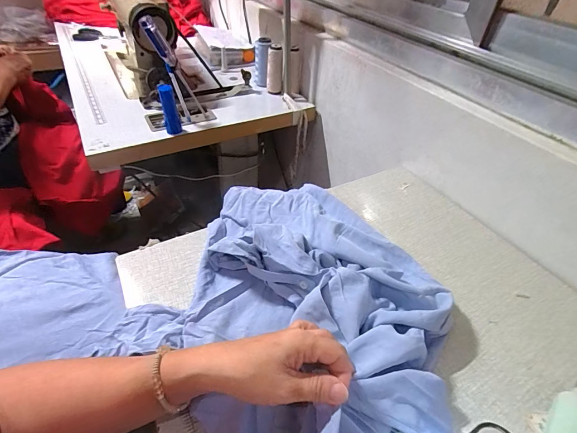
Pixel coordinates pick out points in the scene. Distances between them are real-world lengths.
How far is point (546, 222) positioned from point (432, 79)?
302 mm

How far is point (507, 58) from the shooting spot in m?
0.524

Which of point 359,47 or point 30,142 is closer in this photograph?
point 359,47

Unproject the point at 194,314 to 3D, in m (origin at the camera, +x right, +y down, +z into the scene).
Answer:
(-0.105, 0.109, 0.373)

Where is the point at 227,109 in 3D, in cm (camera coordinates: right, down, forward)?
(-15.0, -26.4, 82.8)

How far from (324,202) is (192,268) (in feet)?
0.765

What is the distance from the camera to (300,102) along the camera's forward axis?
2.824 ft

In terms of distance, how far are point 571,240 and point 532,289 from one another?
0.084 meters

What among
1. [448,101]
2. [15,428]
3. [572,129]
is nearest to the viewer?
[15,428]

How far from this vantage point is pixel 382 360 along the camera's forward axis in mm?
324

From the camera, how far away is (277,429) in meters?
0.303

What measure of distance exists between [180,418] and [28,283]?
401 mm

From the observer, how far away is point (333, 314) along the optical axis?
36.3cm

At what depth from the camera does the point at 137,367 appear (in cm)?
28.6

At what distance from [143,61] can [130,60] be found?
0.093m

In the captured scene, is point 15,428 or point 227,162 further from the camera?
point 227,162

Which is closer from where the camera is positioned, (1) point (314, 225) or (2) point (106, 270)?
(1) point (314, 225)

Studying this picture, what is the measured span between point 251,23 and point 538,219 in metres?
0.942

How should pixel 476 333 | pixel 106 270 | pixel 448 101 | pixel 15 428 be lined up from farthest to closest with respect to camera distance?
pixel 106 270
pixel 448 101
pixel 476 333
pixel 15 428

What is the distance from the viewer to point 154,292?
42.8cm

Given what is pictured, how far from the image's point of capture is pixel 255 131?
82.6 cm

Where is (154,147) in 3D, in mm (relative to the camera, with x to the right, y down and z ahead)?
(-283, -146, 706)

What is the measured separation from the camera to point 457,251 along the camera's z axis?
20.06 inches
